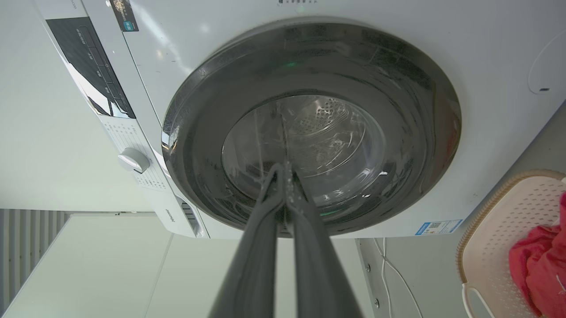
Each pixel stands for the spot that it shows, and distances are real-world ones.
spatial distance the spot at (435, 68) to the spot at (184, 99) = 12.2 in
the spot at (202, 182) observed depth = 16.4 in
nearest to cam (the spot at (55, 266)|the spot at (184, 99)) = the spot at (184, 99)
